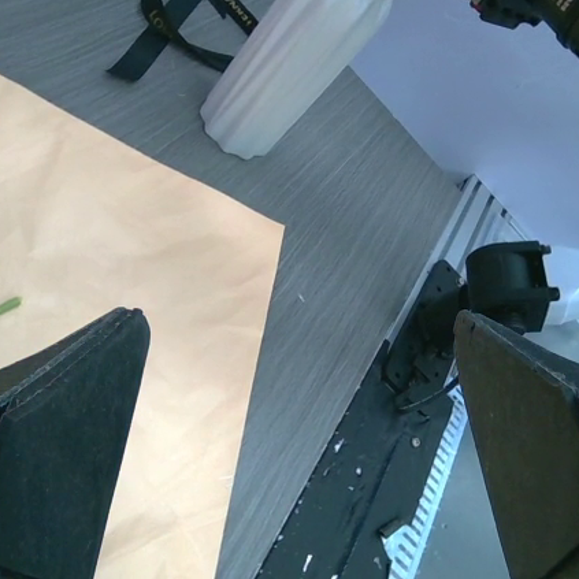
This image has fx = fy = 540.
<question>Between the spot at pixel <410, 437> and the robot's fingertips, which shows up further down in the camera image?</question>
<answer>the spot at pixel <410, 437></answer>
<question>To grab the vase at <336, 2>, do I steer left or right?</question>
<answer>right</answer>
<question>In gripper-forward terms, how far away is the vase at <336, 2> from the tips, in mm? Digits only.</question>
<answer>314</answer>
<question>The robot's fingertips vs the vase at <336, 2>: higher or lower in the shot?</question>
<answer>lower</answer>
